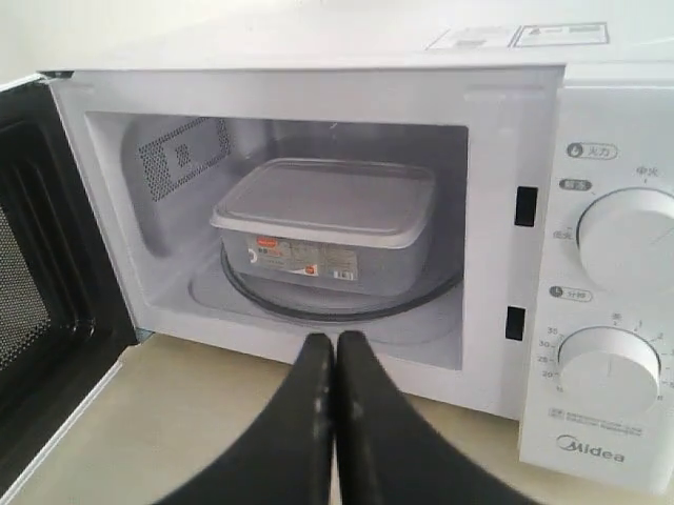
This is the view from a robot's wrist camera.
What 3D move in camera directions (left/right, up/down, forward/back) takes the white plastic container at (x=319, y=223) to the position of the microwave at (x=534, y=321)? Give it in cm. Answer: right 12.0cm, down 5.4cm and back 12.5cm
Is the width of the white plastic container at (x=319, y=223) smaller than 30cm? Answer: yep
